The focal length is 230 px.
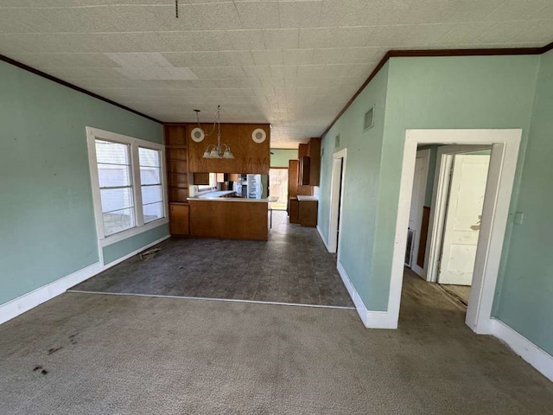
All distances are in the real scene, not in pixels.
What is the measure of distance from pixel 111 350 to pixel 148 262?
220cm

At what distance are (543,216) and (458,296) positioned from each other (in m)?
1.67

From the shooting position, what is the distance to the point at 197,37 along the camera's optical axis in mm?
1956

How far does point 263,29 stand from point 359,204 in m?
2.06

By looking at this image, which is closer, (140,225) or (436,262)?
(436,262)

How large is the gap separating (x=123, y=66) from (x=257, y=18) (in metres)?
1.72

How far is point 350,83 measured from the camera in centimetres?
280

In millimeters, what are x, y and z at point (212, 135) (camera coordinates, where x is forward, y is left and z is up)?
(5367, 1503, 1684)

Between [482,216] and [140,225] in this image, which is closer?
[482,216]

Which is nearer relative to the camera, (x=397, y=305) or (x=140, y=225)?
(x=397, y=305)

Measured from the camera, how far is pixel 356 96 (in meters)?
3.11

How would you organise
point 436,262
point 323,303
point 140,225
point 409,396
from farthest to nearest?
1. point 140,225
2. point 436,262
3. point 323,303
4. point 409,396

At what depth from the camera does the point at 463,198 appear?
330 cm

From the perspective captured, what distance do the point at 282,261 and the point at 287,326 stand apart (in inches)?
72.8

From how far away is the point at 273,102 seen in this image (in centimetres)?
365

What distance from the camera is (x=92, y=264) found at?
11.4 feet

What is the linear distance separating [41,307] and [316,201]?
6.01 metres

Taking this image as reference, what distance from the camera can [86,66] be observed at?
8.25 feet

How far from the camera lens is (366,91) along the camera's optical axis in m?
2.68

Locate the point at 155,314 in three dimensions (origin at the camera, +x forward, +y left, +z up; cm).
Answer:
(257, 136, -119)

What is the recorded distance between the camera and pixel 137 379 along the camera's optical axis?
1756mm

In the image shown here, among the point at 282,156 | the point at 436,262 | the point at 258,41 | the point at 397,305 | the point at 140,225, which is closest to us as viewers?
the point at 258,41

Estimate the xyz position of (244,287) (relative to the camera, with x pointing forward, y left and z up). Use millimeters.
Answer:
(3215, 453, -1117)
